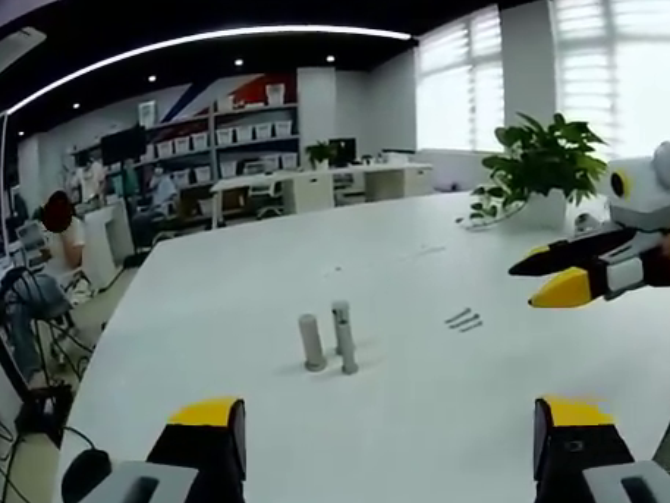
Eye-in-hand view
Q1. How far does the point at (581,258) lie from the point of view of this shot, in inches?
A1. The point at (581,258) has a depth from the camera of 8.3 in.

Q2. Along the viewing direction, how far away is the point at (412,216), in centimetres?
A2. The camera sees the point at (412,216) at a depth of 100.3 cm.

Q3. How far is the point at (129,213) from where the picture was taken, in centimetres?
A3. Looking through the camera, the point at (129,213) is about 323.4 cm away.

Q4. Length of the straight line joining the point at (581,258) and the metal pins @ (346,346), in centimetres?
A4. Taking depth into account, the point at (581,258) and the metal pins @ (346,346) are 26.7 cm apart.

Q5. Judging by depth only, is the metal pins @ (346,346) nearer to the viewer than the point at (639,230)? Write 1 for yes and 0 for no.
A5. 0

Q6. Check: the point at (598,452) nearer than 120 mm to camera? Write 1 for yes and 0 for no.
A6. 1

